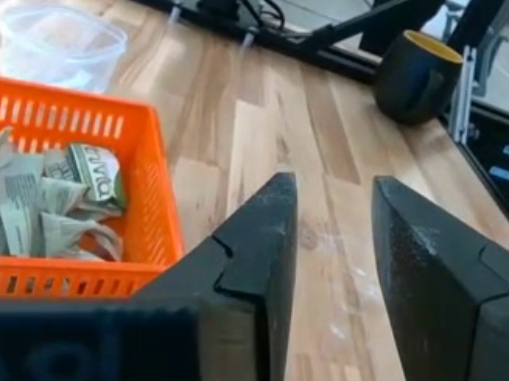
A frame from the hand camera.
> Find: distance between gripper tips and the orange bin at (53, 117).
roughly 0.265 meters
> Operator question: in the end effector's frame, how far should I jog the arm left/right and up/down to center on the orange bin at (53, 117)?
left: 0.164 meters / down: 0.054 meters
